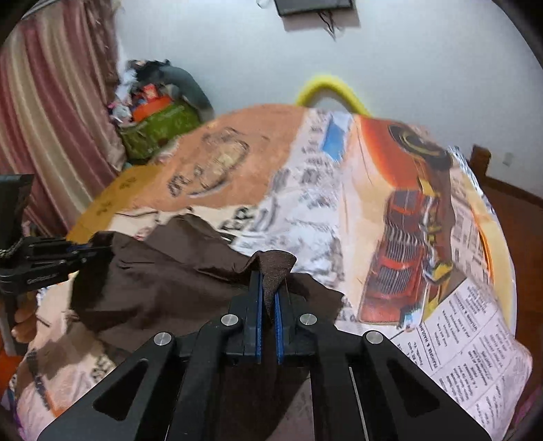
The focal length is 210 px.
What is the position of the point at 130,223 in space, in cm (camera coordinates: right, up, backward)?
(-34.4, -0.5, -43.8)

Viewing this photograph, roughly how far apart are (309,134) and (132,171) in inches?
28.71

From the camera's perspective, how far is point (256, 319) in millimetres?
79

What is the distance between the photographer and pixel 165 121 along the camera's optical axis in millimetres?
1215

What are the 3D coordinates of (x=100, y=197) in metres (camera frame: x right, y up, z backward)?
(-0.708, 0.103, -0.669)

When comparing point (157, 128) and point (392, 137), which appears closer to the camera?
point (392, 137)

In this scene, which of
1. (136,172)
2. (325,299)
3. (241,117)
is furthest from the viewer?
(136,172)

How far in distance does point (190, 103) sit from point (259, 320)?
1659mm

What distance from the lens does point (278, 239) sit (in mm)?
231

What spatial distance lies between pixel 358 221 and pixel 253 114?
20.08 inches

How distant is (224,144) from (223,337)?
0.507 m

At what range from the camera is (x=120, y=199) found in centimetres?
58.9

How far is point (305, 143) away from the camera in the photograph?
17.05 inches

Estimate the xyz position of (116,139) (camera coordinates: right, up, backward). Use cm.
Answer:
(-128.4, 68.9, -133.0)

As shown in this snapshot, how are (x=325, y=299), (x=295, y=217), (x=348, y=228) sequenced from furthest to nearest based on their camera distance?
(x=295, y=217) → (x=348, y=228) → (x=325, y=299)

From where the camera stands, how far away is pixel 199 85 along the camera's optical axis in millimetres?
1233

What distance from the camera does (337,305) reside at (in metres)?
0.150

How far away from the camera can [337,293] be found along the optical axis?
0.153m

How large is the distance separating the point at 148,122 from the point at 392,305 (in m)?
1.537

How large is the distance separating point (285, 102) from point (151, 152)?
1013 millimetres

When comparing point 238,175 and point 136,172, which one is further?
point 136,172

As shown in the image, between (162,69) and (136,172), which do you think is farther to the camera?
(162,69)

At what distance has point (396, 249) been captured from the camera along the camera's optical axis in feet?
0.551
